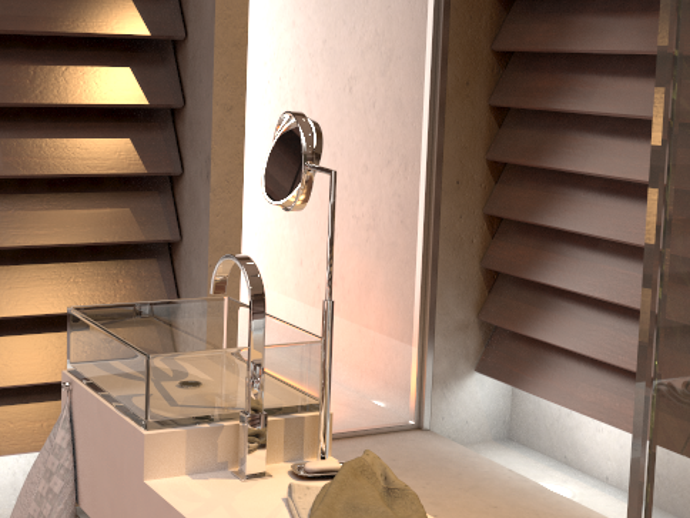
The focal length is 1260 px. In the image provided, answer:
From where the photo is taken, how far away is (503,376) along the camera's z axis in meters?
4.44

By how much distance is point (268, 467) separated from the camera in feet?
7.05

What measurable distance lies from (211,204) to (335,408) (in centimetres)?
119

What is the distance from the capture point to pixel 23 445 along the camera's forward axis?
11.2ft

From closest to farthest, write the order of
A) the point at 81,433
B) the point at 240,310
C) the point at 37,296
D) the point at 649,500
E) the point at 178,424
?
the point at 649,500, the point at 178,424, the point at 81,433, the point at 240,310, the point at 37,296

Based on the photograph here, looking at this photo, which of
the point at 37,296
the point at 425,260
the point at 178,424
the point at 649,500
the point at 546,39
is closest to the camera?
the point at 649,500

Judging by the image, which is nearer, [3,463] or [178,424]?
[178,424]

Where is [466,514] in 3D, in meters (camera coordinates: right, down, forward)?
(0.35, 0.73, 3.72)

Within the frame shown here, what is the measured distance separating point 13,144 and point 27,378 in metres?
0.63

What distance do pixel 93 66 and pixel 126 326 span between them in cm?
119

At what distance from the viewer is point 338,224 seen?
13.9ft

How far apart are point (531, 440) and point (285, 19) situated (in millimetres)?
1743

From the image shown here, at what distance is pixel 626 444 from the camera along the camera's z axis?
4.19 meters

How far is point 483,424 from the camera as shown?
464 cm

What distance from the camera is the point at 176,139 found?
3.57 meters

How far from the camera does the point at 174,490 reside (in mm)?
2013

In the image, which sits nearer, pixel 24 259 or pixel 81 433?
pixel 81 433

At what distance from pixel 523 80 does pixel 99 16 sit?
160 cm

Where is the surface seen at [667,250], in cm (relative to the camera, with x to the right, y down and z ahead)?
(26, -1, 103)

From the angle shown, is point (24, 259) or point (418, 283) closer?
point (24, 259)

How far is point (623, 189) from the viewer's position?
399cm

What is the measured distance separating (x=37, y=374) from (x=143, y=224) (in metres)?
0.50

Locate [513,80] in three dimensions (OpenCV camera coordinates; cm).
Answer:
(58, -61, 436)
